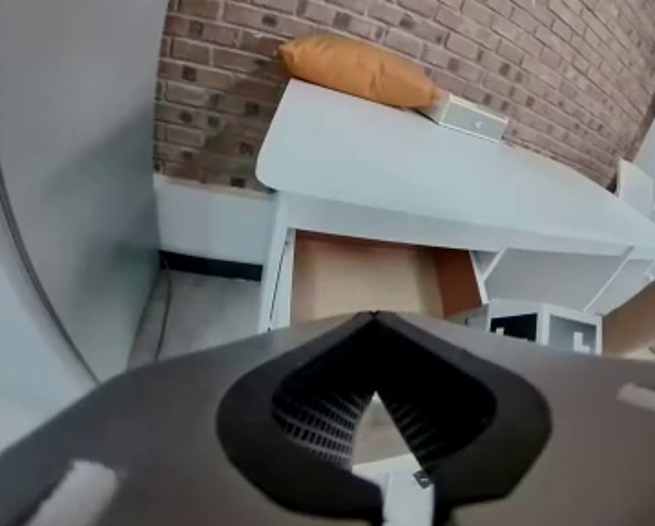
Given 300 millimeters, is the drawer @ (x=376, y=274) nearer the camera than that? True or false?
False.
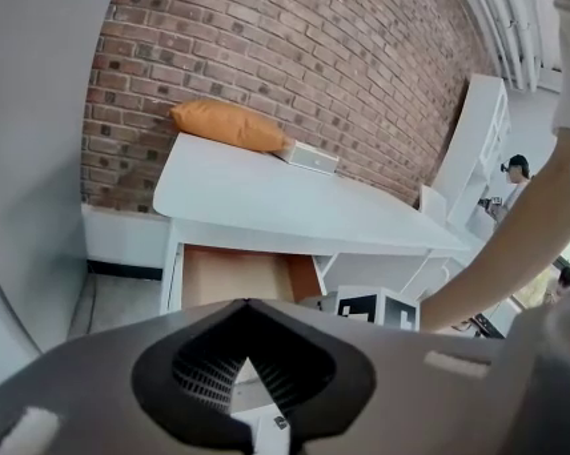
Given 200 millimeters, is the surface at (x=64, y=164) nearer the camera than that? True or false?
False.
